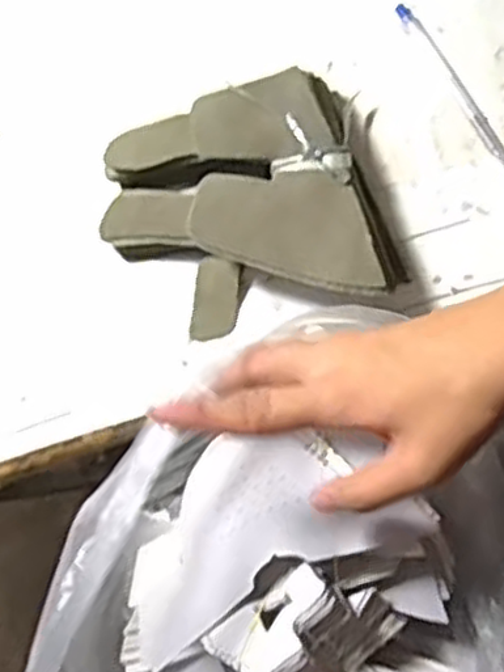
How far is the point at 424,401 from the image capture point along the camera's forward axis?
1.263 feet

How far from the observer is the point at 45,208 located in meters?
0.62

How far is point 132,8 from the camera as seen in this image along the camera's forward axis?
0.63 metres

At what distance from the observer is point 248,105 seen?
0.53 metres

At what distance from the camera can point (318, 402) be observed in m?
0.40

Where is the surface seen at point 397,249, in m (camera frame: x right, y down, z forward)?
(0.100, -0.060, 0.570)

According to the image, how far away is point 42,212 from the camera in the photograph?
0.62 metres

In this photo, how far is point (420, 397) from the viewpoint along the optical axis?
386 mm

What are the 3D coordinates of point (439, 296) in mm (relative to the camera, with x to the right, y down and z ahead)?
(128, -27, 566)

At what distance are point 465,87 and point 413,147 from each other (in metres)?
0.06

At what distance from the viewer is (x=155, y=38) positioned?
2.053 feet

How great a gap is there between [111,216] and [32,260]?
7.4 cm

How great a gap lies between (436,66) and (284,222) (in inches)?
6.88

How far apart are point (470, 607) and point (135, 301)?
29.5 cm

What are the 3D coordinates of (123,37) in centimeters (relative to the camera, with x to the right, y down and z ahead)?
(-9.5, -22.3, 62.8)

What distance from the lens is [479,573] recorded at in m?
0.50
